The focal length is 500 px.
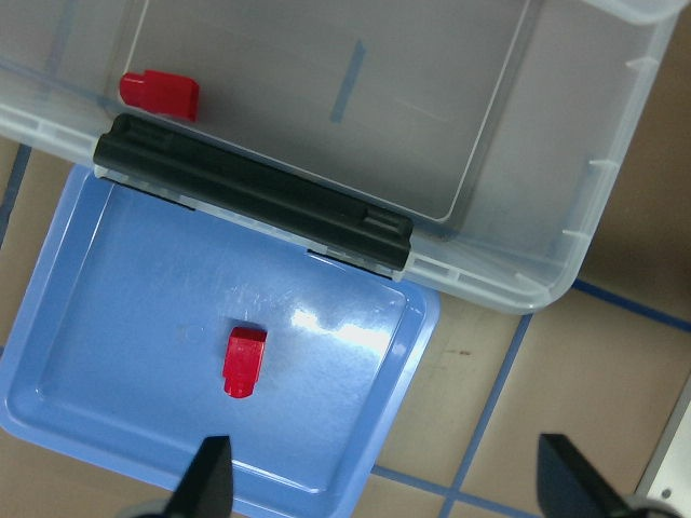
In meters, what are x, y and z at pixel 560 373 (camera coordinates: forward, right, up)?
(0.495, 0.209, -0.115)

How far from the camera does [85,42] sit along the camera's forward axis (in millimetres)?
415

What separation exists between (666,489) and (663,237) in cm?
26.1

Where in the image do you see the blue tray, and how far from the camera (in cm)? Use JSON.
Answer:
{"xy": [130, 325], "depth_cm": 44.6}

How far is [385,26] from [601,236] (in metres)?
0.28

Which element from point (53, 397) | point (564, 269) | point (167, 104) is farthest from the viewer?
point (53, 397)

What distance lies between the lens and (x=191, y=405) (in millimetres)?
461

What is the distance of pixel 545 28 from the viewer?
0.45 metres

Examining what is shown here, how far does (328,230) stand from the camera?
11.00 inches

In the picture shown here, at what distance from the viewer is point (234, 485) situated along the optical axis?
1.504 ft

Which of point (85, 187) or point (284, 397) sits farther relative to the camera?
point (284, 397)

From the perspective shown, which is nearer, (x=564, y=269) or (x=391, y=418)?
(x=564, y=269)

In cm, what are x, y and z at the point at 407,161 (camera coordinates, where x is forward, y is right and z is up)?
(45.2, 5.2, 8.8)

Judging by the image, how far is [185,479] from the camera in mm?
120

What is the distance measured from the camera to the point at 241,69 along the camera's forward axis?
0.43 m

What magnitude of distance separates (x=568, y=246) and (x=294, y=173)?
240mm

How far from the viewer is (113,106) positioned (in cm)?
42.3

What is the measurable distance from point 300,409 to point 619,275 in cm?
33.4
